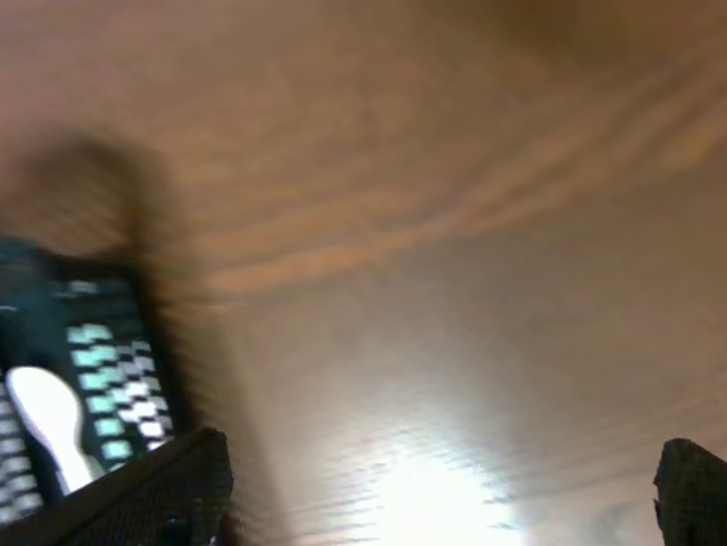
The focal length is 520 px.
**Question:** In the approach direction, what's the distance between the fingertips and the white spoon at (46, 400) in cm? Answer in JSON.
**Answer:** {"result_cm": 19.0}

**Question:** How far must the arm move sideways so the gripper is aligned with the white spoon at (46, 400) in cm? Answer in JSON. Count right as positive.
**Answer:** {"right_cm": -24.9}

